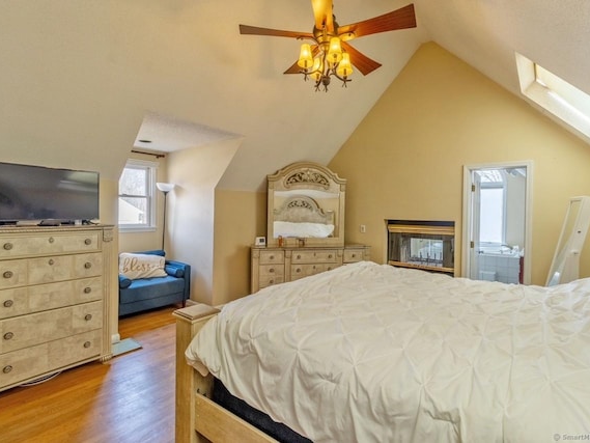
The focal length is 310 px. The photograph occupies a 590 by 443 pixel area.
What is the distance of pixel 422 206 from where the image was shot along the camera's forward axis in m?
4.05

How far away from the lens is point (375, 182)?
4491 millimetres

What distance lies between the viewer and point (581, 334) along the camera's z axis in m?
1.24

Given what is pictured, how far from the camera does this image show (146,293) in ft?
13.6

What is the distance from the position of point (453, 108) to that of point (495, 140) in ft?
2.13

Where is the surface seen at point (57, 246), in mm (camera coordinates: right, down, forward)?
(-1934, 203, 2615)

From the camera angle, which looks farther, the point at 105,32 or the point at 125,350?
the point at 125,350

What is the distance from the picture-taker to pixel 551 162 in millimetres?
3130

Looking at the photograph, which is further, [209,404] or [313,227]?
[313,227]

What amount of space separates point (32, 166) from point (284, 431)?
2751mm

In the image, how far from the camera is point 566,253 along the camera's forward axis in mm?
2585

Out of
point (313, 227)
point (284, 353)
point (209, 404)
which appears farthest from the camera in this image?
point (313, 227)

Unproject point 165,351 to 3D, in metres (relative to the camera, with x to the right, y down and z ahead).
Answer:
(-1.29, 1.29, 3.14)

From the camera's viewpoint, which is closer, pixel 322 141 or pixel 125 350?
pixel 125 350

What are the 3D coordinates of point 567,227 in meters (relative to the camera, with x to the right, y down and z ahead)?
(2.63, 0.06, 2.85)

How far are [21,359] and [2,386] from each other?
0.62 ft

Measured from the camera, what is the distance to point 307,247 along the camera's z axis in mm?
4305

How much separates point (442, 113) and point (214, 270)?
3614 millimetres

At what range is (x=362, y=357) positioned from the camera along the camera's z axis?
44.5 inches

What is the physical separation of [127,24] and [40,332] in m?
2.45

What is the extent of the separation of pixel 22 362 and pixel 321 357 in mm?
2586

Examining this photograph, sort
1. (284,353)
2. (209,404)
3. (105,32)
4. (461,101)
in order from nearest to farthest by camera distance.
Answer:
(284,353), (209,404), (105,32), (461,101)

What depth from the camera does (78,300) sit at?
2760 mm
